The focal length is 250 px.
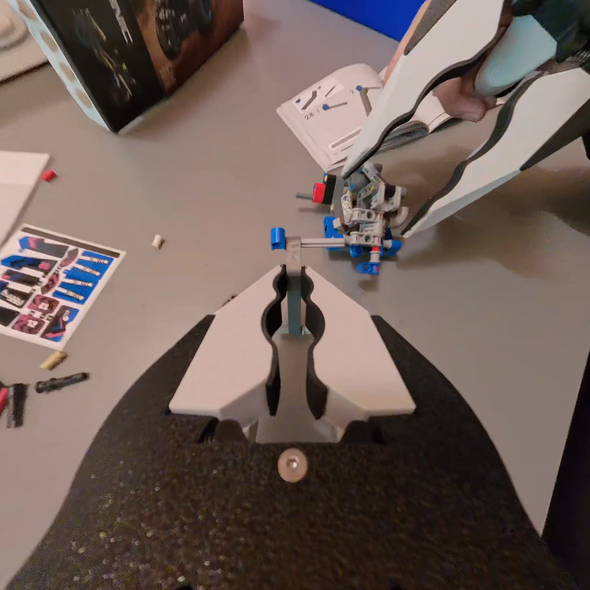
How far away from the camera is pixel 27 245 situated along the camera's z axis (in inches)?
7.40

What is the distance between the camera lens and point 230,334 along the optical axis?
0.087 m

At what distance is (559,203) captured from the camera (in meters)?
0.246

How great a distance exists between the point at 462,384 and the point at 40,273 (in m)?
0.312

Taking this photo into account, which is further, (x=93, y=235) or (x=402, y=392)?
(x=93, y=235)

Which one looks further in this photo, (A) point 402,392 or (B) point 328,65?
(B) point 328,65

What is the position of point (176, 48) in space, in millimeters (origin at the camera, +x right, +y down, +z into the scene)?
(-120, -249, 250)

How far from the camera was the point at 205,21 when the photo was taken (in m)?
0.272

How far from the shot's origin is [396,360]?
0.256 ft

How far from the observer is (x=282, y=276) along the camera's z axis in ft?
0.405

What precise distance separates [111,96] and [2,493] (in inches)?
11.50

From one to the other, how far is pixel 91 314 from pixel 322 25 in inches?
18.59

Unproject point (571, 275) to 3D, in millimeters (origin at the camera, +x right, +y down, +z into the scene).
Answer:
(238, -17, 214)

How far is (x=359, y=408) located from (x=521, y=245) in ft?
0.838

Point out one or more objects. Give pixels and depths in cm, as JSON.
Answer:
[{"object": "grey beam", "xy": [293, 255], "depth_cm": 13.1}]

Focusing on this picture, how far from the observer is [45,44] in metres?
0.179

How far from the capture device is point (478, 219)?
0.759ft

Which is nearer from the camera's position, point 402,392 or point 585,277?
point 402,392
